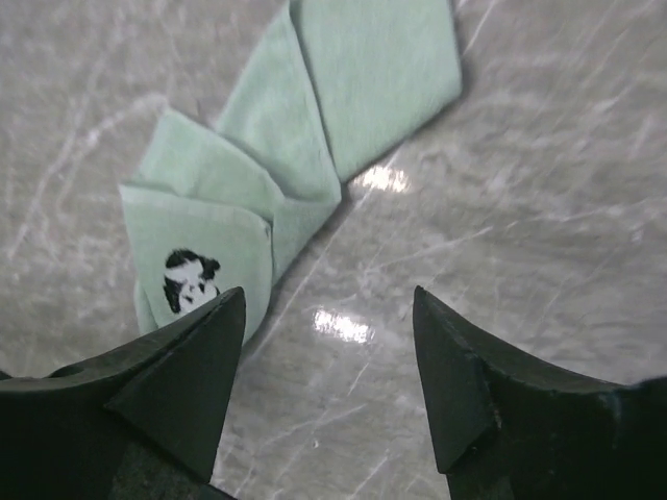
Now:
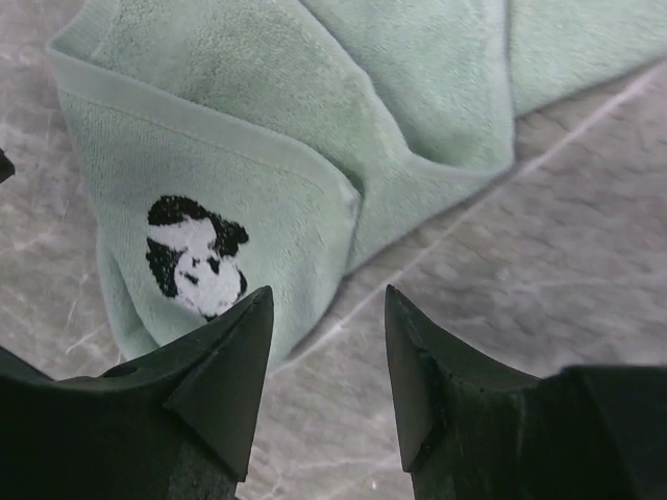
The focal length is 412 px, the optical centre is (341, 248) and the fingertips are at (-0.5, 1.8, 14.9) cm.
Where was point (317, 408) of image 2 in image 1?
[272, 387]
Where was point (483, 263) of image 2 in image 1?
[348, 261]
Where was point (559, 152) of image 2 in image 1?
[369, 194]
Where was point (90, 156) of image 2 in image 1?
[136, 236]
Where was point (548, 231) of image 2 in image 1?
[375, 236]
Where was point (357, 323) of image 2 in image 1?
[289, 316]
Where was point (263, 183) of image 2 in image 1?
[224, 233]
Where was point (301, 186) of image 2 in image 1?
[243, 230]
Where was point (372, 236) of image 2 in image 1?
[281, 250]
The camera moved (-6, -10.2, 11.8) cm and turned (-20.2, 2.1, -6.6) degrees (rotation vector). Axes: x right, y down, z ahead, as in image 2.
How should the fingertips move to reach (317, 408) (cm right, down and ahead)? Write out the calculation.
Match in image 1: (272, 387)
Lens distortion: small
Corrected for the turn = (272, 387) rotated by (20.2, -2.1, 6.6) degrees = (253, 228)
Parallax in y = 228 − 408 = -180 px
Pixels from centre = 228 − 248 = -20 px
Depth = (focal length × move down − pixels from centre × move ahead) / parallax = (412 × (-10.2) − (-20) × 11.8) / (-180) = (-4202.4 − (-236)) / (-180) = -3966.4 / (-180) = 22.0 cm
Right of the camera ≈ -1.3 cm
Down from the camera ≈ 8.7 cm
Offset = (right, down, depth) − fingertips = (-1.3, 8.7, 22.0) − (-0.5, 1.8, 14.9) = (-0.8, 6.9, 7.1) cm
Between the fingers? no
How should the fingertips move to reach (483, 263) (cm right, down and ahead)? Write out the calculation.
Match in image 1: (348, 261)
Lens distortion: small
Corrected for the turn = (348, 261) rotated by (20.2, -2.1, 6.6) degrees = (340, 111)
Parallax in y = 111 − 263 = -152 px
Pixels from centre = 111 − 248 = -137 px
Depth = (focal length × move down − pixels from centre × move ahead) / parallax = (412 × (-10.2) − (-137) × 11.8) / (-152) = (-4202.4 − (-1616.6)) / (-152) = -2585.8 / (-152) = 17.0 cm
Right of the camera = (x − centre x) × depth / focal length = (483 − 341) × 17.0 / 412 = 5.9 cm
Down from the camera = (y − centre y) × depth / focal length = (263 − 248) × 17.0 / 412 = 0.6 cm
Offset = (right, down, depth) − fingertips = (5.9, 0.6, 17.0) − (-0.5, 1.8, 14.9) = (6.4, -1.2, 2.1) cm
Between the fingers? no
